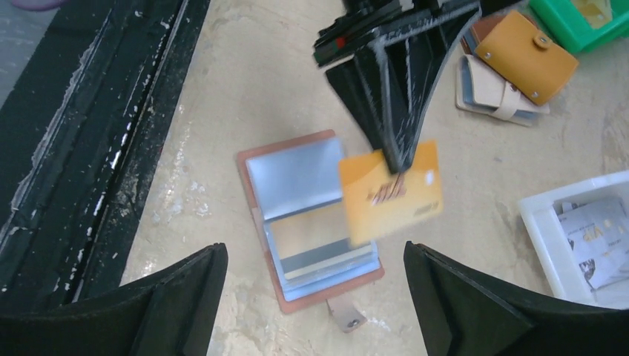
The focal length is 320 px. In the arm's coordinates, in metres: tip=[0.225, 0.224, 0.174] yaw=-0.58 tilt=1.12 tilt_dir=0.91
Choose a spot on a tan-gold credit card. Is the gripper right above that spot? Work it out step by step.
Tan-gold credit card: pixel (389, 202)
Where the gripper would land: (286, 284)
Gap right in the picture: about 0.057 m
Gap up in the picture: about 0.044 m
Picture right, in the arm's axes = (cos(yaw), sin(yaw)) = (cos(-0.58), sin(-0.58)) = (0.836, -0.548)
Picture up, in the arm's axes = (-sin(yaw), cos(yaw)) = (0.548, 0.836)
Move = gap right * picture right + gap up * picture up = 0.057 * (0.836, -0.548) + 0.044 * (0.548, 0.836) = (0.072, 0.006) m
Target = tip + move = (0.225, 0.224) + (0.072, 0.006) = (0.297, 0.230) m
Distance to move = sqrt(0.072^2 + 0.006^2) = 0.072 m
Lined up (within 0.02 m)? 0.072 >= 0.02, so no
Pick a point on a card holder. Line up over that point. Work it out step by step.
Card holder: pixel (518, 51)
Where the gripper would land: (286, 284)
Gap right in the picture: about 0.260 m
Gap up in the picture: about 0.259 m
Picture right, in the arm's axes = (cos(yaw), sin(yaw)) = (cos(-0.58), sin(-0.58)) = (0.836, -0.548)
Picture up, in the arm's axes = (-sin(yaw), cos(yaw)) = (0.548, 0.836)
Move = gap right * picture right + gap up * picture up = 0.260 * (0.836, -0.548) + 0.259 * (0.548, 0.836) = (0.359, 0.074) m
Target = tip + move = (0.225, 0.224) + (0.359, 0.074) = (0.584, 0.298) m
Distance to move = sqrt(0.359^2 + 0.074^2) = 0.367 m
Already lined up (within 0.02 m)? 0.367 >= 0.02, so no
